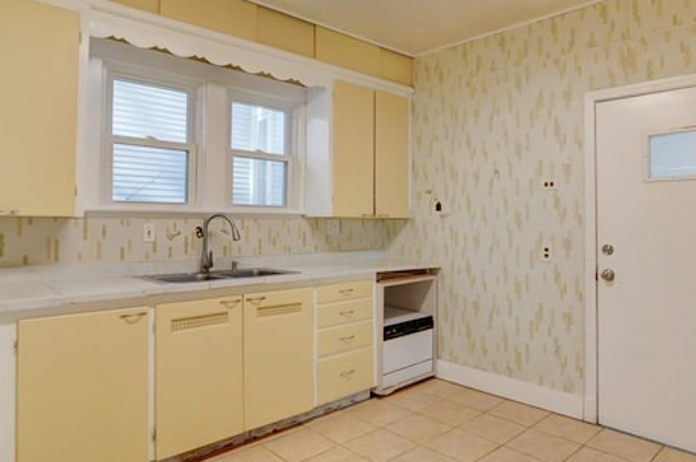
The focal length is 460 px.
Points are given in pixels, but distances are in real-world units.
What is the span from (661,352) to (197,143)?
3.21 meters

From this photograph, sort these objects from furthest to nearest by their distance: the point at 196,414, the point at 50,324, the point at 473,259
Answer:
the point at 473,259, the point at 196,414, the point at 50,324

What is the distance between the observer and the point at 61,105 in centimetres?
238

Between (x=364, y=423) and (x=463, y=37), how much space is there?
2.96m

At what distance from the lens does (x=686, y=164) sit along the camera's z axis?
102 inches

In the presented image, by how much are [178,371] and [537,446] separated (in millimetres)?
2067

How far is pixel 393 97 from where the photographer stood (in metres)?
3.95

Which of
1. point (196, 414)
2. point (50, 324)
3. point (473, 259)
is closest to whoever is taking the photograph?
point (50, 324)

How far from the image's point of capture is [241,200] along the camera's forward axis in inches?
136

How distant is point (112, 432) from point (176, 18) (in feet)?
7.40

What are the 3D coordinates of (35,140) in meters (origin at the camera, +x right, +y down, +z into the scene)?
(-1.52, -0.45, 2.32)

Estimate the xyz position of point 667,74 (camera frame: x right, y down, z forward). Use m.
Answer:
(1.90, -0.93, 2.64)

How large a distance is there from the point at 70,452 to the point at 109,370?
0.37 meters

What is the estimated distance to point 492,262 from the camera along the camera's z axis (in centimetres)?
354

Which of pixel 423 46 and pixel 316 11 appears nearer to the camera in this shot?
pixel 316 11

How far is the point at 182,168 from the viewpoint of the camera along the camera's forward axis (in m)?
3.15

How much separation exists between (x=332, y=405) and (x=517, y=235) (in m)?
1.79

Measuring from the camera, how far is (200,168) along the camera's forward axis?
10.5 ft

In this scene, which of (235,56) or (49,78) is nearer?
(49,78)

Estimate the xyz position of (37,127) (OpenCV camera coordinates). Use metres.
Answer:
(-1.51, -0.51, 2.32)

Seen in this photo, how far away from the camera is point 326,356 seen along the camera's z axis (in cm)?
314

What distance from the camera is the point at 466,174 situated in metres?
3.71

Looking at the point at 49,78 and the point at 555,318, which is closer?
the point at 49,78
